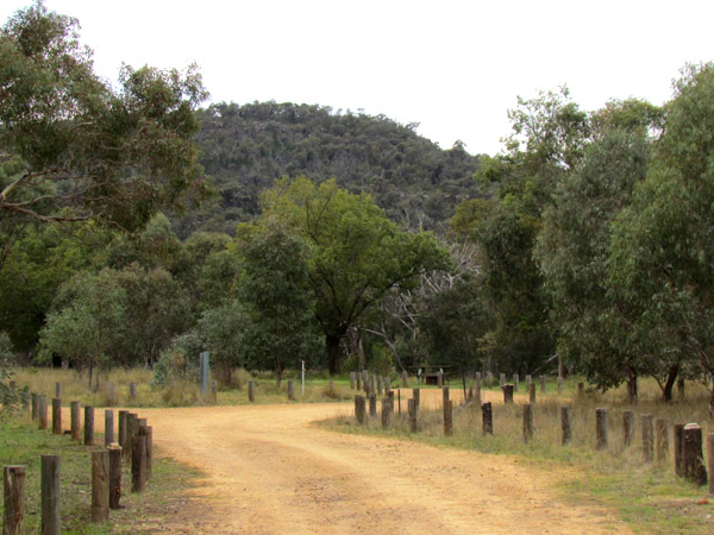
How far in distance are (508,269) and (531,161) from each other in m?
4.16

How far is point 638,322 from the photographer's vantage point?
778 inches

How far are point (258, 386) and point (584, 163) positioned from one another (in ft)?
59.7

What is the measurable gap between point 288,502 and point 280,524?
134 cm

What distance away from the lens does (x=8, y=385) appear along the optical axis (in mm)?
14948

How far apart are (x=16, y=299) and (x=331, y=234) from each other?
21758 millimetres

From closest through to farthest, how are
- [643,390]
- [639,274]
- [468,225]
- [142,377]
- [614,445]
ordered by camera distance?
1. [614,445]
2. [639,274]
3. [643,390]
4. [142,377]
5. [468,225]

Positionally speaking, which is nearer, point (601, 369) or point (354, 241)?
point (601, 369)

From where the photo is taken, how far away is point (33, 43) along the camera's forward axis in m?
15.2

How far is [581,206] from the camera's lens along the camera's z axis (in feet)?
73.4

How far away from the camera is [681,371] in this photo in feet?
69.2

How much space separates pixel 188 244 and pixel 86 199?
4259cm

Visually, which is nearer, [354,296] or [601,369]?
[601,369]

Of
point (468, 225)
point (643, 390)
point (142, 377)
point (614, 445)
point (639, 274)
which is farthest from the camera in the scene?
point (468, 225)

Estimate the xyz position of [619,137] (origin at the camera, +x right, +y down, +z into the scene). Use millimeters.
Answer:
(7463, -3706, 22537)

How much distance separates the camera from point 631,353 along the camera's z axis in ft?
69.7

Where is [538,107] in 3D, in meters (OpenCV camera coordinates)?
(6.65, -5.87, 29.04)

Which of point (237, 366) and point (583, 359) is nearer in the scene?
point (583, 359)

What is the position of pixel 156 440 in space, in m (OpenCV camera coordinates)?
(-4.35, 3.75, 17.17)

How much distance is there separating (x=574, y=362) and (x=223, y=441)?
1201 centimetres

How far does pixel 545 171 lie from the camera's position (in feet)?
94.2

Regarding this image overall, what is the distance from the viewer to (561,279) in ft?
74.1

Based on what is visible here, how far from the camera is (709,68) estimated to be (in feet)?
60.2
